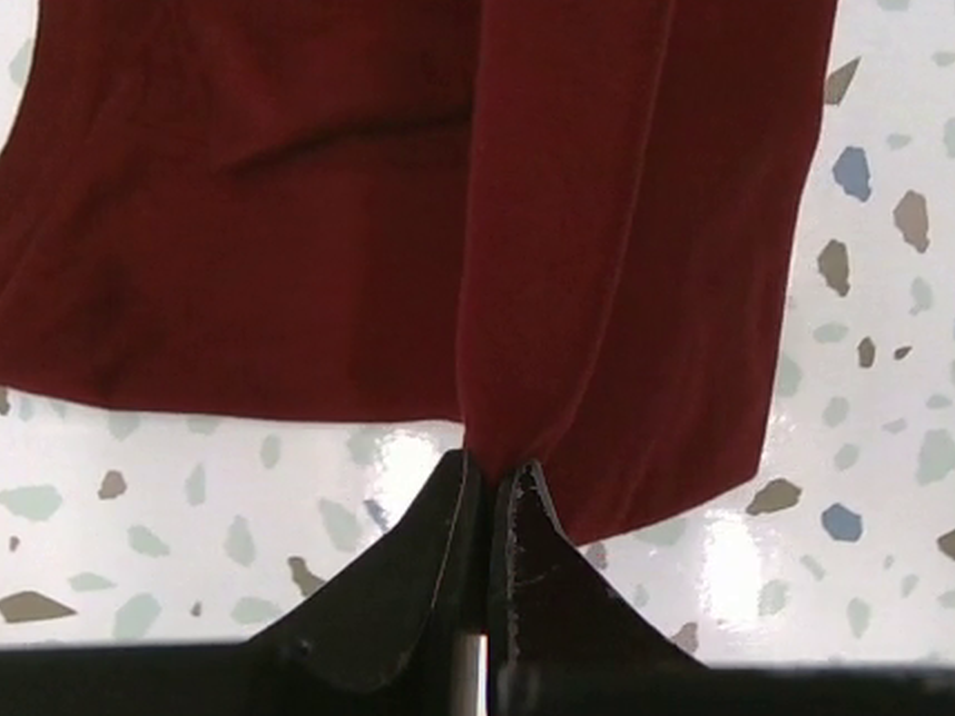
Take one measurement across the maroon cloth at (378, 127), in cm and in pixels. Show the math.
Real size ≈ 25.4 cm
Endpoints: (28, 89), (804, 175)
Size in pixels = √((804 - 28)² + (175 - 89)²) = 781 px
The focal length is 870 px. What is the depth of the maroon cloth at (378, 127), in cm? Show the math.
Distance = focal length · real size / size in pixels = 870 · 25.4 / 781 = 28.3 cm
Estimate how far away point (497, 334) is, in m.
0.162
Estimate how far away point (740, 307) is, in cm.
26.7
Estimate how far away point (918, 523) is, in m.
0.303
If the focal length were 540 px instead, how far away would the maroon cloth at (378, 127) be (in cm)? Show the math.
Distance = focal length · real size / size in pixels = 540 · 25.4 / 781 = 17.6 cm
